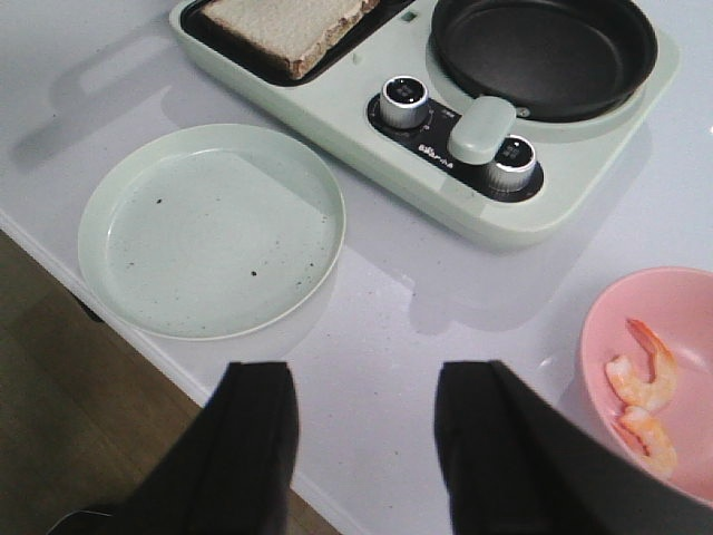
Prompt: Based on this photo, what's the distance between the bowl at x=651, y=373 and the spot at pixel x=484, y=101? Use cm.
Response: Just about 20.0 cm.

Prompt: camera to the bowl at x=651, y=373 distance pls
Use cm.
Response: Maybe 34.5 cm.

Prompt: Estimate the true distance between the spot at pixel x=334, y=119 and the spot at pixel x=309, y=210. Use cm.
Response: Around 7.0 cm, point to point.

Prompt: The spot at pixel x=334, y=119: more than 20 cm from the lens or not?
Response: yes

